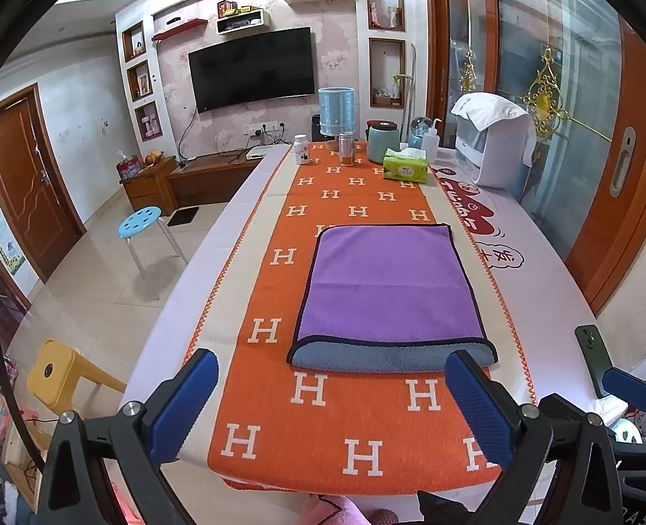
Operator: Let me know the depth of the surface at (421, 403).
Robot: 294 mm.
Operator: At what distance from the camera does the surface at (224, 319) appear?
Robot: 419 mm.
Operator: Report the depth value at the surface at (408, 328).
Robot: 379 mm.
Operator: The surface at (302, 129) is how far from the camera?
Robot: 2218 mm.
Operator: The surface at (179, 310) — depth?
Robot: 435 mm.
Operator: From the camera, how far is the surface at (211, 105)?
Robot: 2027 mm.
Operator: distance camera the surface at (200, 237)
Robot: 1944 mm.
